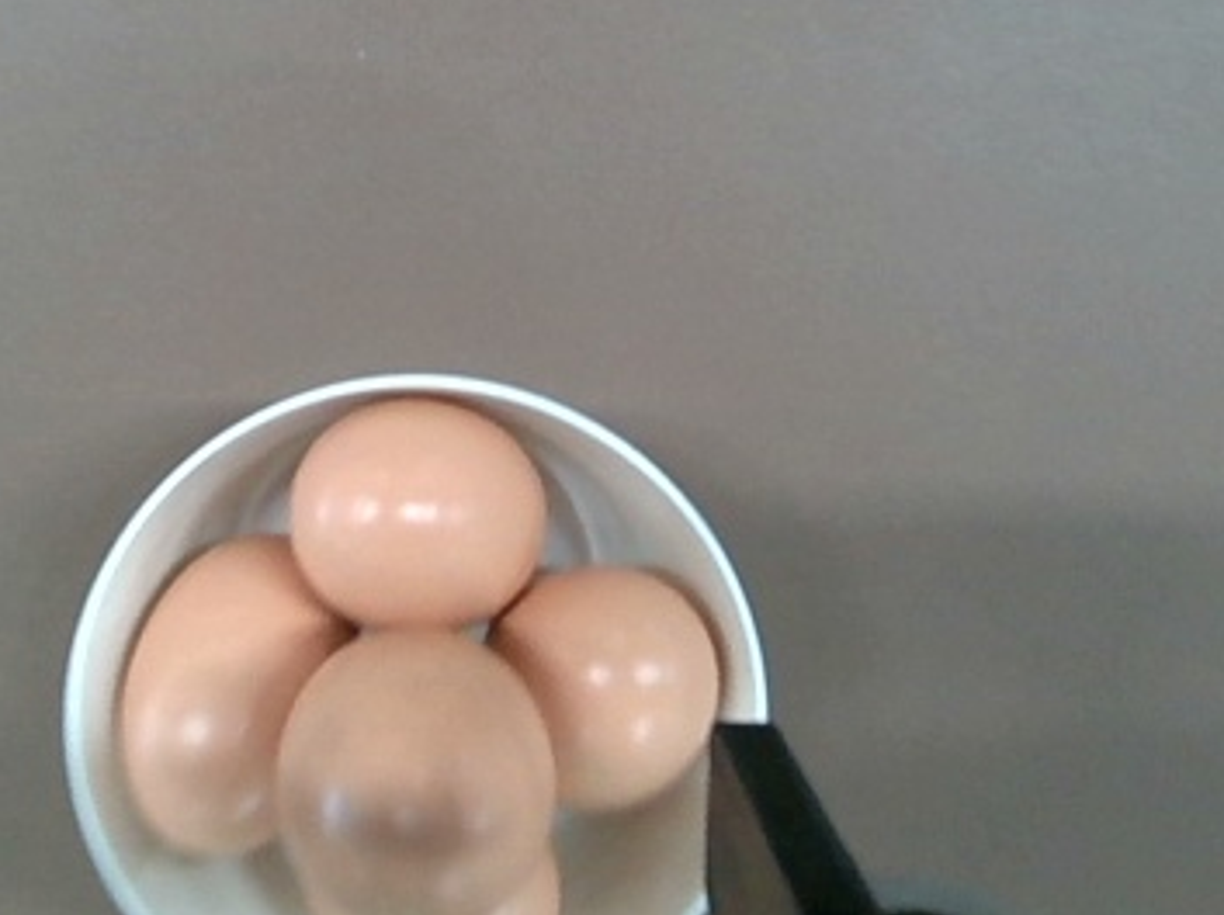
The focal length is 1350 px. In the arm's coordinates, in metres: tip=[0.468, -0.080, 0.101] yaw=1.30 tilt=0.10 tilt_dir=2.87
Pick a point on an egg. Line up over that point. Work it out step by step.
Egg: at (234, 639)
Going straight down, the gripper lands at: (344, 625)
Error right in the image ≈ -0.020 m
Error up in the image ≈ -0.007 m
Image right, in the arm's axes = (cos(yaw), sin(yaw)) = (cos(1.30), sin(1.30)) = (0.267, 0.964)
Image up, in the arm's axes = (-sin(yaw), cos(yaw)) = (-0.964, 0.267)
Move = error right × image right + error up × image up = -0.020 × (0.267, 0.964) + (-0.007) × (-0.964, 0.267) = (0.001, -0.021) m
Target = tip + move = (0.468, -0.080) + (0.001, -0.021) = (0.469, -0.101) m
Length of the move = √(0.001² + (-0.021)²) = 0.021 m
Lined up before the move (within 0.02 m)? 0.021 ≥ 0.02, so no
